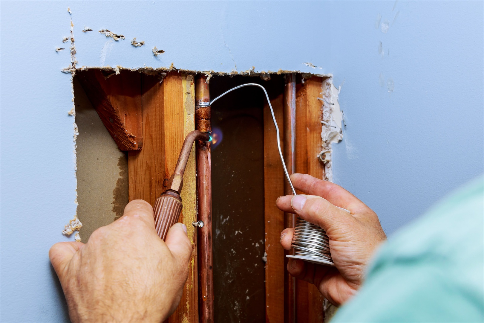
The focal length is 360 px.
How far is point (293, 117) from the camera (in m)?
0.535
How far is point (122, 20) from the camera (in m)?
0.344
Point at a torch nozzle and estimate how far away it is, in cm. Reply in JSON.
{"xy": [184, 158], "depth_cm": 37.0}
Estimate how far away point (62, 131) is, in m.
0.323
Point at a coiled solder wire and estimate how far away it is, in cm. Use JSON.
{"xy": [304, 229], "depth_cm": 41.2}
